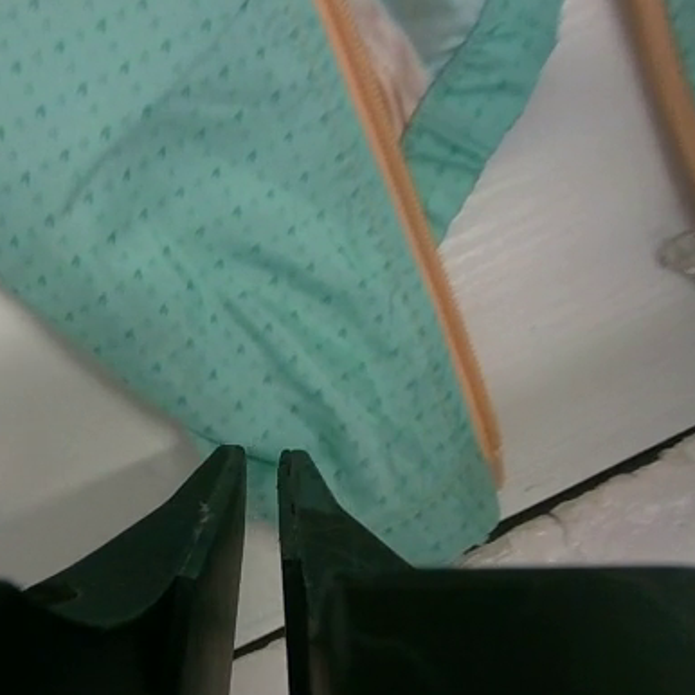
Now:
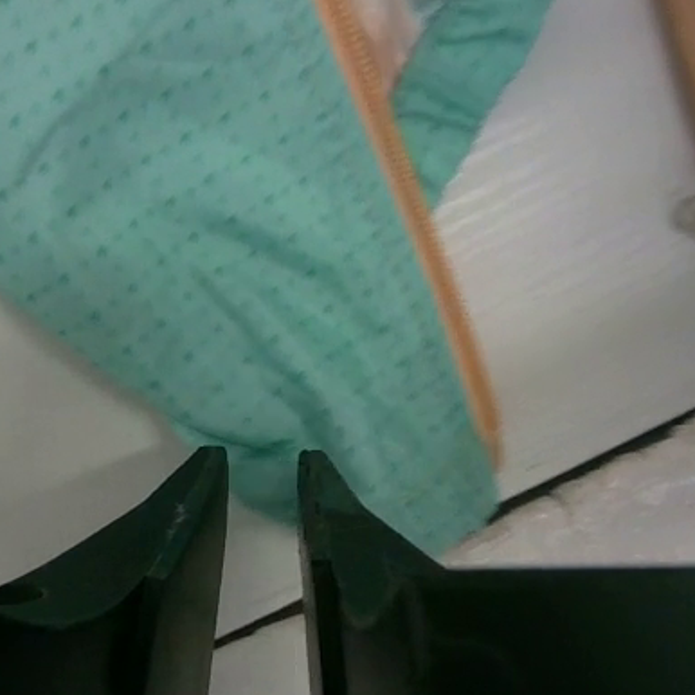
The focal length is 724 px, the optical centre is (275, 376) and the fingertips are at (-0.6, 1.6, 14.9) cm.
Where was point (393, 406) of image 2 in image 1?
[402, 424]
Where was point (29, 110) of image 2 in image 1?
[78, 145]
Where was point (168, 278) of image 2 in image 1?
[196, 301]
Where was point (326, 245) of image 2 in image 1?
[342, 274]
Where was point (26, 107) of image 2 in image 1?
[75, 141]
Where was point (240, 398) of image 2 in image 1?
[259, 414]
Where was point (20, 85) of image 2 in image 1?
[71, 122]
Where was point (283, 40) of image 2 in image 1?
[307, 87]
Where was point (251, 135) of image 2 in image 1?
[275, 172]
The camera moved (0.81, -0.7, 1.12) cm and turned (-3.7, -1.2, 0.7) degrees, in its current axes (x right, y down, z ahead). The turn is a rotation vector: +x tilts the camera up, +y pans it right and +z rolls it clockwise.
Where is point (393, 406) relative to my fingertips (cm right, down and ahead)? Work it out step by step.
Match in image 1: (402, 424)
Lens distortion: small
With the camera's turn undone = (402, 424) rotated by (3.7, 1.2, -0.7) degrees = (418, 376)
Shift in y = 376 - 406 = -30 px
Pixels from centre = 376 - 376 = 0 px
Depth = (focal length * move down - pixels from centre * move ahead) / shift = (724 * (-0.7) - 0 * 1.12) / (-30) = (-506.8 - 0) / (-30) = -506.8 / (-30) = 16.9 cm
Right of the camera = (x - centre x) * depth / focal length = (393 - 275) * 16.9 / 724 = 2.8 cm
Down from the camera = (y - centre y) * depth / focal length = (406 - 376) * 16.9 / 724 = 0.7 cm
Offset = (right, down, depth) - fingertips = (2.8, 0.7, 16.9) - (-0.6, 1.6, 14.9) = (3.4, -0.9, 2.0) cm
Would closing now pinch that exact spot? no
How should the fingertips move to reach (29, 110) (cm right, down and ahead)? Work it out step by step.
Match in image 1: (78, 145)
Lens distortion: small
With the camera's turn undone = (78, 145) rotated by (3.7, 1.2, -0.7) degrees = (87, 96)
Shift in x = 87 - 29 = 58 px
Pixels from centre = 87 - 275 = -188 px
Depth = (focal length * move right - pixels from centre * move ahead) / shift = (724 * 0.81 - (-188) * 1.12) / 58 = (586.44 - (-210.56)) / 58 = 797 / 58 = 13.7 cm
Right of the camera = (x - centre x) * depth / focal length = (29 - 275) * 13.7 / 724 = -4.7 cm
Down from the camera = (y - centre y) * depth / focal length = (110 - 376) * 13.7 / 724 = -5.0 cm
Offset = (right, down, depth) - fingertips = (-4.7, -5.0, 13.7) - (-0.6, 1.6, 14.9) = (-4.1, -6.6, -1.2) cm
Would closing now pinch that exact spot? no
